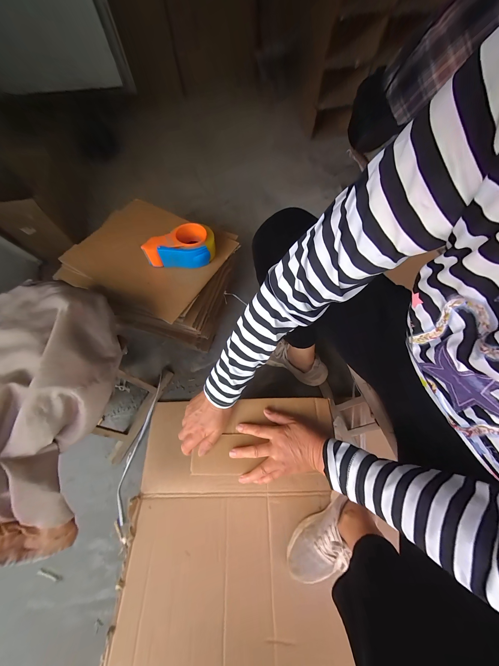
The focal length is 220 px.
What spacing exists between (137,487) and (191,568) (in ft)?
0.722

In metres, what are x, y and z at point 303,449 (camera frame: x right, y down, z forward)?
(0.090, 0.192, 0.358)

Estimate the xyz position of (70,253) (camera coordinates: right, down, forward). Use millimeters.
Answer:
(-477, -213, 579)

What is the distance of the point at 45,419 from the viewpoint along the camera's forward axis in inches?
12.78

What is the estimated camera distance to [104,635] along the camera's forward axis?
1.486 feet

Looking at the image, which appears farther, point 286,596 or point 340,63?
point 340,63

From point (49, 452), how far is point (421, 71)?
1192 mm

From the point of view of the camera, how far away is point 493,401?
0.171m

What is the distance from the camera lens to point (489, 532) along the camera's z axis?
196 mm

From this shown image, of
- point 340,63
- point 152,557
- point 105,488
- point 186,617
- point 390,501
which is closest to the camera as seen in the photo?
point 390,501

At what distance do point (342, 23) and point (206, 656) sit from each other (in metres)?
2.051

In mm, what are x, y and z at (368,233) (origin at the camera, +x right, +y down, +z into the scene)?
(99, -83, 181)

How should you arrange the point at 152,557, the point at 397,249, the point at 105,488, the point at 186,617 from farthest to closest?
the point at 105,488, the point at 152,557, the point at 186,617, the point at 397,249

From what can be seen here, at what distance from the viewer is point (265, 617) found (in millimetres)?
457

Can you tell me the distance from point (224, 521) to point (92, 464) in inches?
15.25

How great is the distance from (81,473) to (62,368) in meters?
0.435

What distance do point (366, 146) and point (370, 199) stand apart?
831 millimetres

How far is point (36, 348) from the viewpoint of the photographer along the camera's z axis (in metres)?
0.349

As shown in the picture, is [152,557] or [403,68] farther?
[403,68]

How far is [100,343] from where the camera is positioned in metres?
0.378

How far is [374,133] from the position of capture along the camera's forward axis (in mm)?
712

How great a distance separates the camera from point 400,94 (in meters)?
0.630

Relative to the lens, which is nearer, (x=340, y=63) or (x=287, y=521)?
(x=287, y=521)
